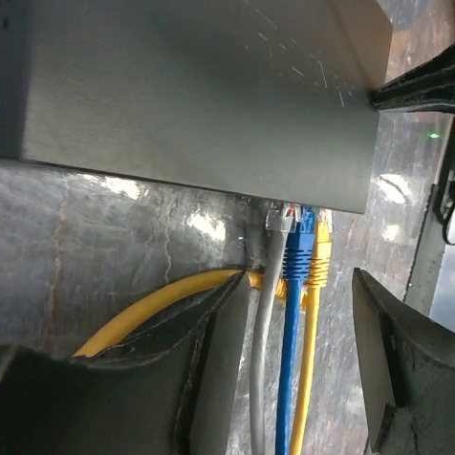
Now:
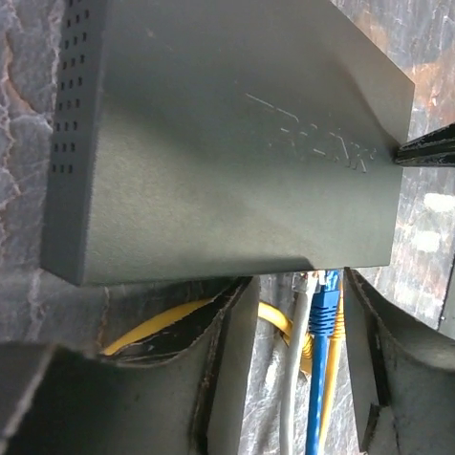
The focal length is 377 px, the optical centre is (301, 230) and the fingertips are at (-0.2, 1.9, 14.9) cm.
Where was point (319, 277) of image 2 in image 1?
[295, 215]
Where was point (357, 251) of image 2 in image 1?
[334, 194]
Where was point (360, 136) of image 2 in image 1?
[340, 68]
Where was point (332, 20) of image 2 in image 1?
out of view
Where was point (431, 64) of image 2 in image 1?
[407, 20]
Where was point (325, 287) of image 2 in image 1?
[300, 227]
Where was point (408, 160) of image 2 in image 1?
[387, 101]
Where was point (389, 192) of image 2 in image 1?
[366, 134]
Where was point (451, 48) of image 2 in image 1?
[426, 9]
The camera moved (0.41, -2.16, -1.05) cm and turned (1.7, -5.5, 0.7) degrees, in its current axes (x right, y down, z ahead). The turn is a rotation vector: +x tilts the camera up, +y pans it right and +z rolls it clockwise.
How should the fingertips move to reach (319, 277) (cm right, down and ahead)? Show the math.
Same point in image 1: (295, 215)
Lens distortion: small
Corrected for the turn = (295, 215) rotated by (-1.7, 5.5, -0.7) degrees = (331, 226)
Shift in y = 226 - 277 = -51 px
Pixels from centre = 226 - 230 = -4 px
Depth = (focal length * move down - pixels from centre * move ahead) / shift = (377 * (-2.16) - (-4) * (-1.05)) / (-51) = (-814.32 - 4.2) / (-51) = -818.52 / (-51) = 16.0 cm
Right of the camera = (x - centre x) * depth / focal length = (319 - 301) * 16.0 / 377 = 0.8 cm
Down from the camera = (y - centre y) * depth / focal length = (277 - 230) * 16.0 / 377 = 2.0 cm
Offset = (right, down, depth) - fingertips = (0.8, 2.0, 16.0) - (-0.2, 1.9, 14.9) = (1.0, 0.1, 1.1) cm
Between the fingers? maybe
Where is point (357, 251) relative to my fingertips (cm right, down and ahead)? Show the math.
Same point in image 1: (334, 194)
Lens distortion: small
Corrected for the turn = (334, 194) rotated by (-1.7, 5.5, -0.7) degrees = (370, 204)
Shift in y = 204 - 251 = -47 px
Pixels from centre = 204 - 230 = -26 px
Depth = (focal length * move down - pixels from centre * move ahead) / shift = (377 * (-2.16) - (-26) * (-1.05)) / (-47) = (-814.32 - 27.3) / (-47) = -841.62 / (-47) = 17.9 cm
Right of the camera = (x - centre x) * depth / focal length = (357 - 301) * 17.9 / 377 = 2.7 cm
Down from the camera = (y - centre y) * depth / focal length = (251 - 230) * 17.9 / 377 = 1.0 cm
Offset = (right, down, depth) - fingertips = (2.7, 1.0, 17.9) - (-0.2, 1.9, 14.9) = (2.9, -0.9, 3.0) cm
Between the fingers? no
